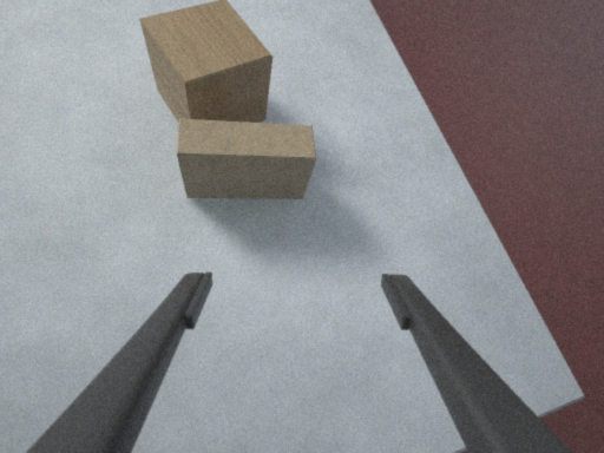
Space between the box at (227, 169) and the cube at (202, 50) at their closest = 16 millimetres
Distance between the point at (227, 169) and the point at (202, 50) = 74 millimetres
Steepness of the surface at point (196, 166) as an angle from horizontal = 90 degrees
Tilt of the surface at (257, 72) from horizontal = 90 degrees
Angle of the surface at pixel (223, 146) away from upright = 90 degrees
